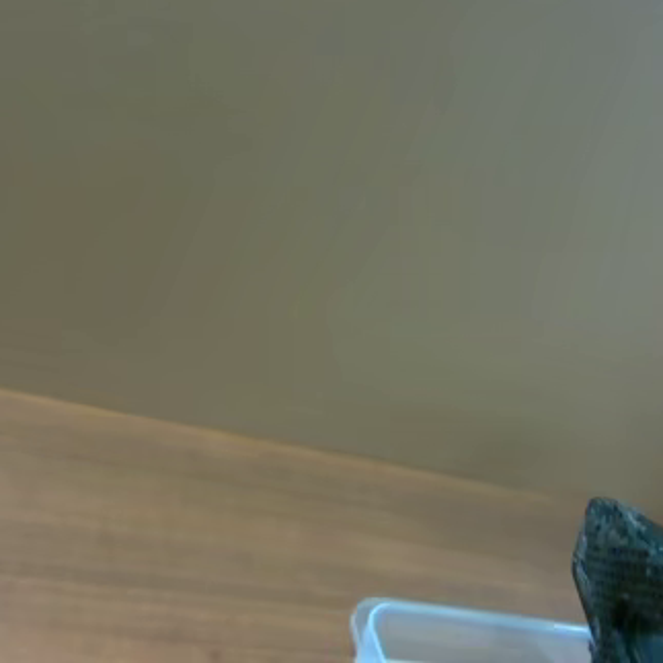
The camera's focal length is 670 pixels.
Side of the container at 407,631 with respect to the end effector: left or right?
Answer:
Right
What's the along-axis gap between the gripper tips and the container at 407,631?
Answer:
14.6 cm
